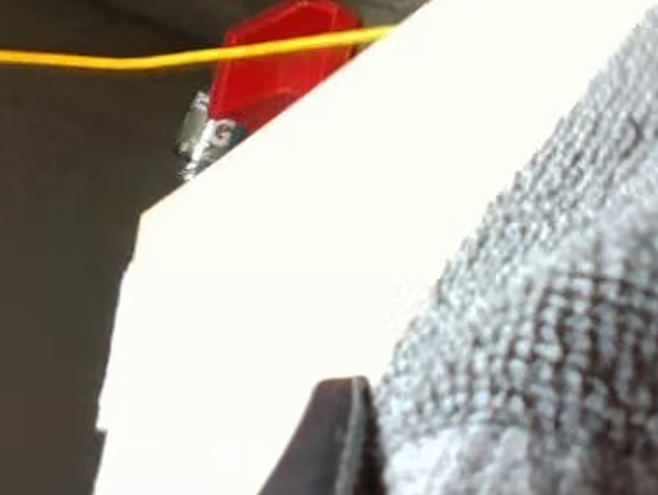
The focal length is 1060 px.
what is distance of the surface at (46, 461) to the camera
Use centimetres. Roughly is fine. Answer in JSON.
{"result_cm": 114}

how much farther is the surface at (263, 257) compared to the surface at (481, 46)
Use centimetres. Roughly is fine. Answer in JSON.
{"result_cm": 11}

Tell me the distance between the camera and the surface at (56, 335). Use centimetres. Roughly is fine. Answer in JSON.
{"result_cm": 116}

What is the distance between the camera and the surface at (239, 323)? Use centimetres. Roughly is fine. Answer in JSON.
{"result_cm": 55}

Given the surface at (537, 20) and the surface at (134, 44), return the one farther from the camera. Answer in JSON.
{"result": "surface at (134, 44)"}

